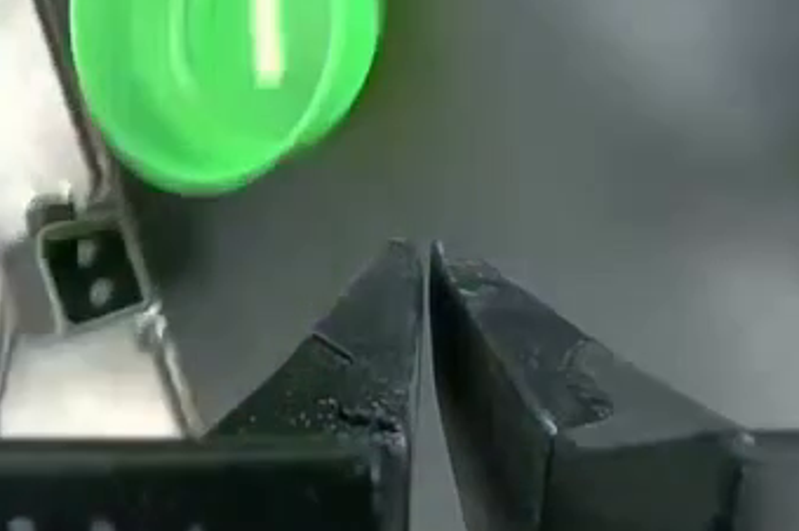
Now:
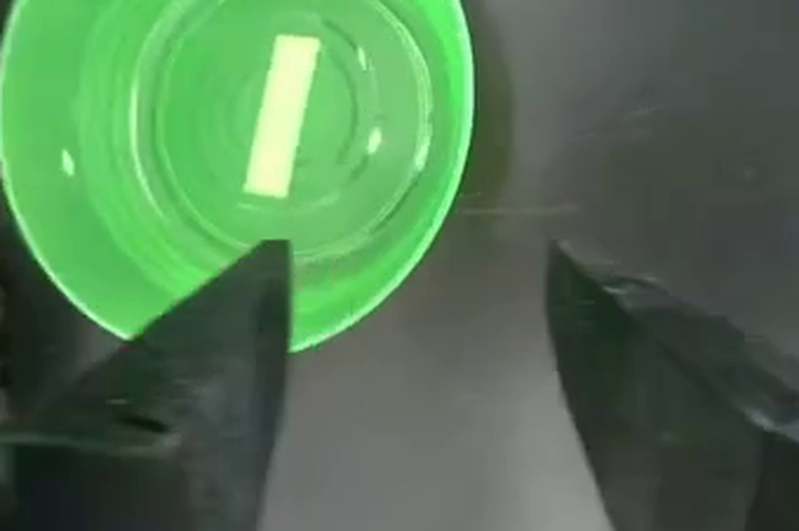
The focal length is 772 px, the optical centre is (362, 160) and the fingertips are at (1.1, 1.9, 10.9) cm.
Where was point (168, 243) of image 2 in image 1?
[216, 129]
